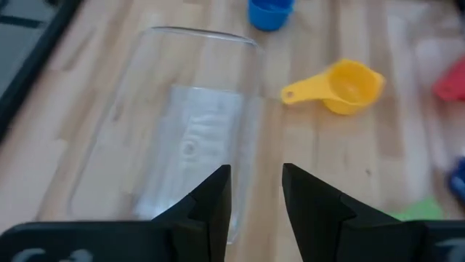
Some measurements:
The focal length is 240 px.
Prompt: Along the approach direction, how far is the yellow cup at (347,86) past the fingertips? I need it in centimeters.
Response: ~27.5 centimeters

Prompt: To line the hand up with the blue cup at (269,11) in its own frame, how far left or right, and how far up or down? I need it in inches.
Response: right 1.8 inches, then up 4.4 inches

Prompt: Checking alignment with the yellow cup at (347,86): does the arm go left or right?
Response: right

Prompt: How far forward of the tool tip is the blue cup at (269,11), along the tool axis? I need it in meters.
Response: ~0.334 meters

